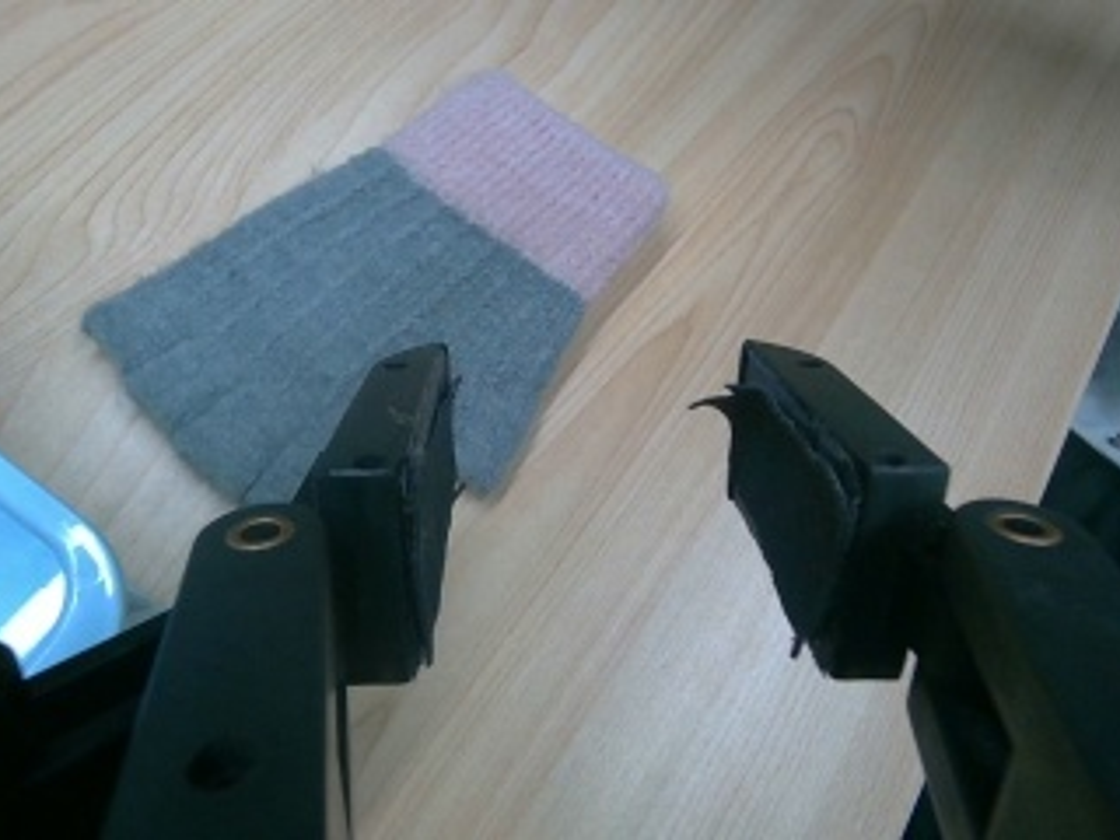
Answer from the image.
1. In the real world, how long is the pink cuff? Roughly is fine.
Maybe 8 centimeters.
